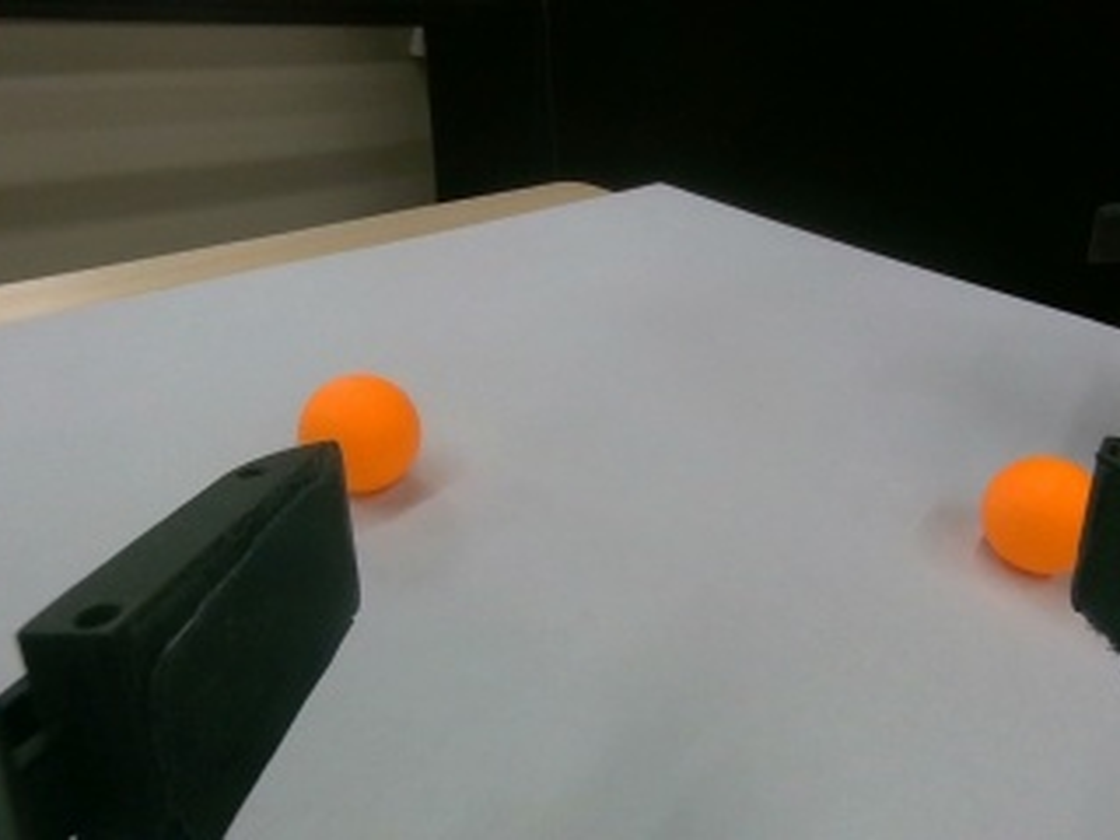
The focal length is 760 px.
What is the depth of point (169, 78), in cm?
131.5
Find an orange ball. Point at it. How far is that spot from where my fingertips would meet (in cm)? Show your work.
Where the fingertips would meet: at (702, 470), depth ≈ 11.4 cm
Orange ball: at (362, 414), depth ≈ 25.0 cm
Forward = object depth - fingertip depth = 25.0 - 11.4 = 13.6 cm
Right of the fingertips ≈ -10.0 cm
Down from the fingertips ≈ -0.9 cm
Distance = √(forward² + right² + down²) = √(13.6² + (-10.0)² + (-0.9)²) = 16.9 cm
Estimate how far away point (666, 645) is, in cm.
22.4
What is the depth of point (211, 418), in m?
0.296
